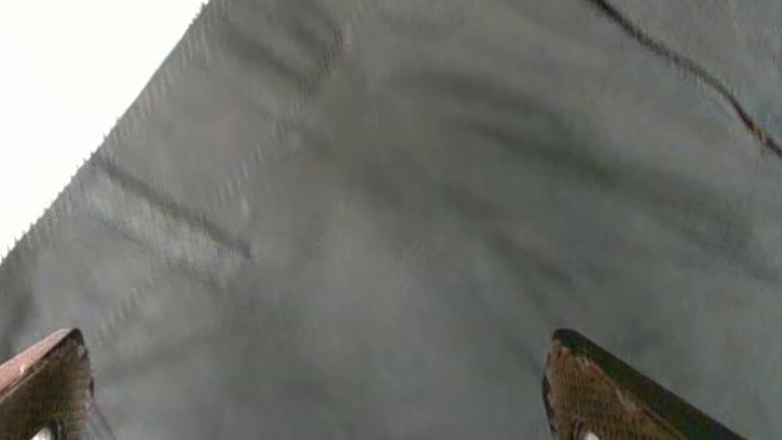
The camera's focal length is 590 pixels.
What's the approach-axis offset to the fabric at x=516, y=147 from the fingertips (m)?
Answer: 0.103
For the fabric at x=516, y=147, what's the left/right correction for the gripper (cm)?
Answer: right: 6.4
